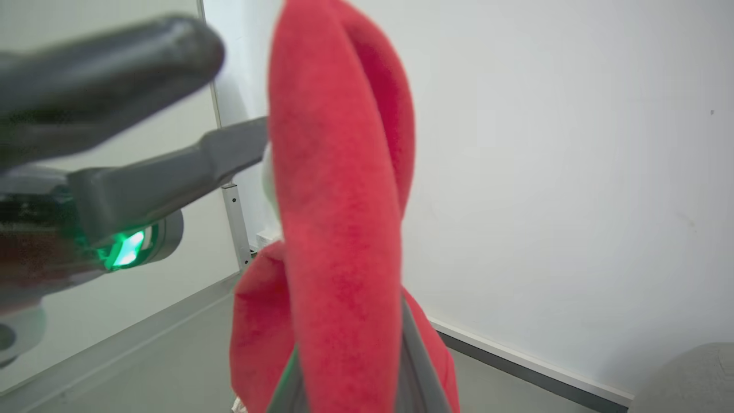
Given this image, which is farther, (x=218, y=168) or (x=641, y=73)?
(x=641, y=73)

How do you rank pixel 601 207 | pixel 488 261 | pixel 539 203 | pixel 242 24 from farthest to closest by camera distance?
pixel 242 24 > pixel 488 261 > pixel 539 203 > pixel 601 207

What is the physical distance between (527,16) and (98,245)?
59.9cm

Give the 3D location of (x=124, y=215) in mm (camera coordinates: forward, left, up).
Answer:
(89, 79, 4)

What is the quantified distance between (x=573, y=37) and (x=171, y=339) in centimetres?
113.7

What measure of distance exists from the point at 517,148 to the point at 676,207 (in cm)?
25.1

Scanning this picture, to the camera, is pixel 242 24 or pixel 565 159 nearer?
pixel 565 159

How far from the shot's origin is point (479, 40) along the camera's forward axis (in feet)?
1.589

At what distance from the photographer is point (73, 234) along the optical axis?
0.090 meters

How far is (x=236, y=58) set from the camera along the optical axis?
83.4 centimetres

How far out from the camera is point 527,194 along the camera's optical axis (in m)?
0.521

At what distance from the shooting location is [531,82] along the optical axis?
1.509ft

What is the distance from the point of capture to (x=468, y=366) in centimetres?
69.8

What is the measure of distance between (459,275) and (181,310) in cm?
77.3

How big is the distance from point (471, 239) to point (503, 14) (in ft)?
1.364

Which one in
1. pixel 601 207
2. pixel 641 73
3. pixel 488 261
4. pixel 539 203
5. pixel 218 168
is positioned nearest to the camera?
pixel 218 168

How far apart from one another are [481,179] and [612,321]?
0.361 meters

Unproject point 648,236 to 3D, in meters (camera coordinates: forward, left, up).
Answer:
(0.432, -0.458, -0.011)

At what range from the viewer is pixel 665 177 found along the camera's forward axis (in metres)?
0.396

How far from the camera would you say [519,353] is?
0.639m

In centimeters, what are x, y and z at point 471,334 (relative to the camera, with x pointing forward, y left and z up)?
(70.3, -26.6, -26.5)

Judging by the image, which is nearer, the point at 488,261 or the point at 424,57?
the point at 424,57

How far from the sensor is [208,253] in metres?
0.830
